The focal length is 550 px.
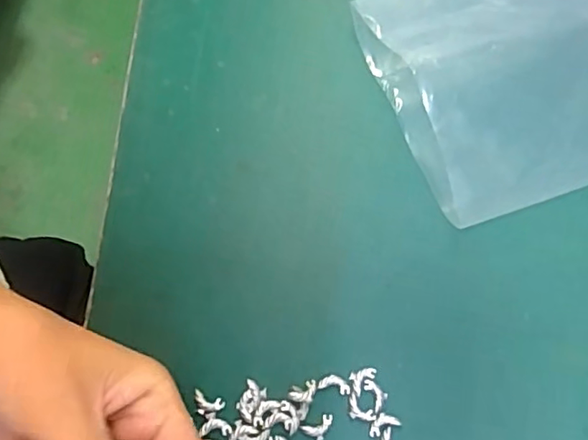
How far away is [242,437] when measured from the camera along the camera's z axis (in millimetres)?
250

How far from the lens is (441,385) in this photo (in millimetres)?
254

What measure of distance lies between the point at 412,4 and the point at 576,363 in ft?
0.645

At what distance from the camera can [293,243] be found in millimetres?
277

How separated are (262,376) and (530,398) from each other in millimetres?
122

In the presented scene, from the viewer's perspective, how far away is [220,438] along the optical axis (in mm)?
250

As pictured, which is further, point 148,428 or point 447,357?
point 447,357

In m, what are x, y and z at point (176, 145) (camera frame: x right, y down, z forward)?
(-0.062, -0.040, 0.293)

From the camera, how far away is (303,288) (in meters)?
0.270

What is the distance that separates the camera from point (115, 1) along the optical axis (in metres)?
1.187

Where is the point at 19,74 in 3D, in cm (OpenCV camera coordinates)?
(-58.0, -31.0, 117.6)

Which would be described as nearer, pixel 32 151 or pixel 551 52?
pixel 551 52

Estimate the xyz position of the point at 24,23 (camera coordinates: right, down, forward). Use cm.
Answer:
(-58.2, -42.7, 119.7)

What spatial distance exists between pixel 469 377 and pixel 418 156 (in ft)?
0.361

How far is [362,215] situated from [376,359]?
0.070 metres

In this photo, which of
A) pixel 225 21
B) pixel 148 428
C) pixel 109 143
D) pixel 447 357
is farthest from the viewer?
pixel 109 143

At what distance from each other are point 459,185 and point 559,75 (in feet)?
0.273

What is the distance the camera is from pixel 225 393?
0.838ft

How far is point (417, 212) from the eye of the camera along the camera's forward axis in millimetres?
276

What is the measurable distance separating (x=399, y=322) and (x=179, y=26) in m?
0.203

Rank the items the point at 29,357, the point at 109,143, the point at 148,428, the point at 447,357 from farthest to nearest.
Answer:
1. the point at 109,143
2. the point at 447,357
3. the point at 148,428
4. the point at 29,357

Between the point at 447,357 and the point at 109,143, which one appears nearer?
the point at 447,357

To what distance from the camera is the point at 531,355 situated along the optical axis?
25.7cm
